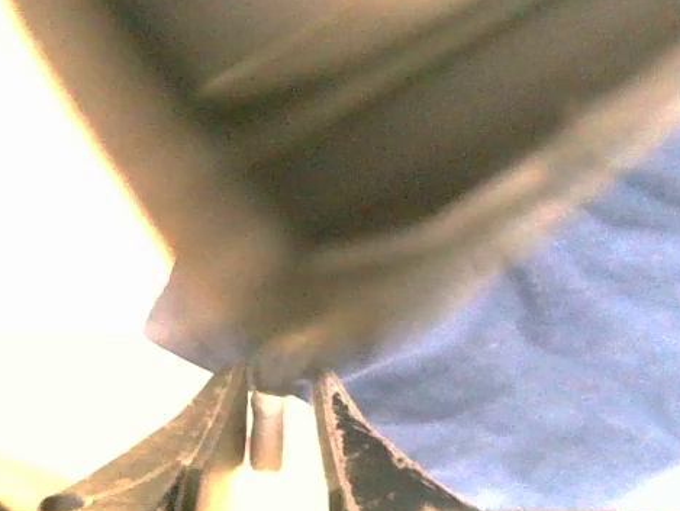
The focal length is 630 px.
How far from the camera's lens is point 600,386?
189 millimetres

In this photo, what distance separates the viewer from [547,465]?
196 mm

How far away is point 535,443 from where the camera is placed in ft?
0.64

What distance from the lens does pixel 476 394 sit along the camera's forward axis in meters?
0.20

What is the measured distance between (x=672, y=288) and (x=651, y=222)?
19 mm

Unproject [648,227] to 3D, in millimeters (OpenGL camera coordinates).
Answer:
(85, 8, -176)

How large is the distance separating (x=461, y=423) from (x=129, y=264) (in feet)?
0.37

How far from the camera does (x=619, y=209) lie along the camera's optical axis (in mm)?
177

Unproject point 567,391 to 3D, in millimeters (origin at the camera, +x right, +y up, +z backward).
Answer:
(68, -41, -191)

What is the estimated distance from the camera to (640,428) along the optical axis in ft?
0.63

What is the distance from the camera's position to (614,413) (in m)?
0.19

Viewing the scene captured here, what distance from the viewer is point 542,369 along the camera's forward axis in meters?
0.19

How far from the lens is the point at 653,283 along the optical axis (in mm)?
177

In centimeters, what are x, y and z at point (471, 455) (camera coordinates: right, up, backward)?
(4.0, -6.2, -19.5)
